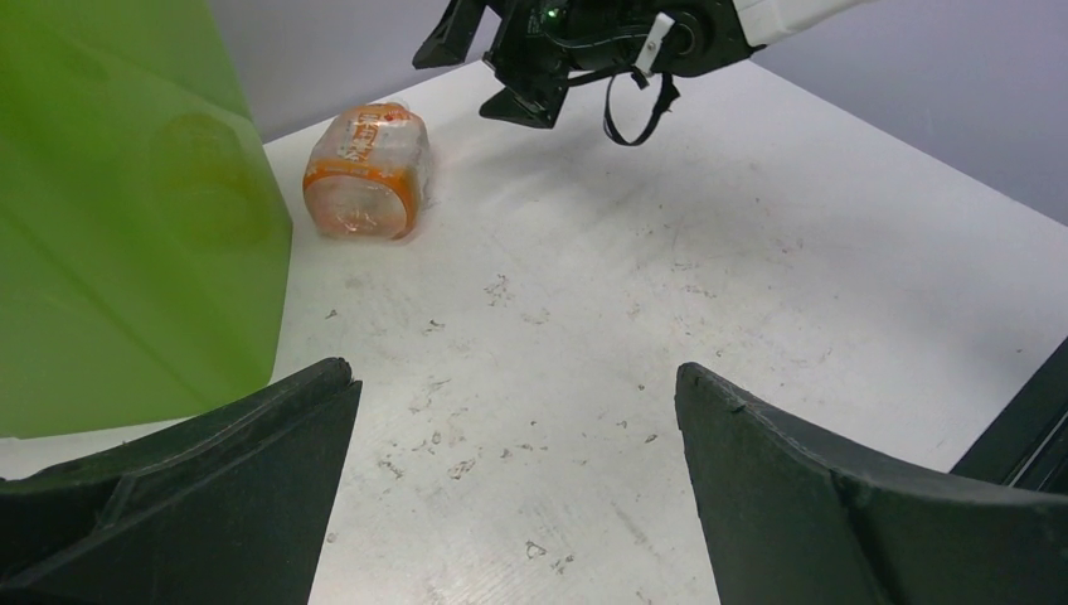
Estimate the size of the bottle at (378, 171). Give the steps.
True span ~ 11.6 cm
Edges: (306, 171), (428, 171)
Apparent span = 428 - 306 = 122 px
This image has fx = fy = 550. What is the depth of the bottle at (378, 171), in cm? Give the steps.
Depth = focal length * true span / apparent span = 550 * 11.6 / 122 = 52.3 cm
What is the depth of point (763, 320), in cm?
48.8
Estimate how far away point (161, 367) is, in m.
0.37
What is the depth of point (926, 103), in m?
0.65
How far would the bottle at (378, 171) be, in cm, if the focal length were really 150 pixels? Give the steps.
Depth = focal length * true span / apparent span = 150 * 11.6 / 122 = 14.3 cm
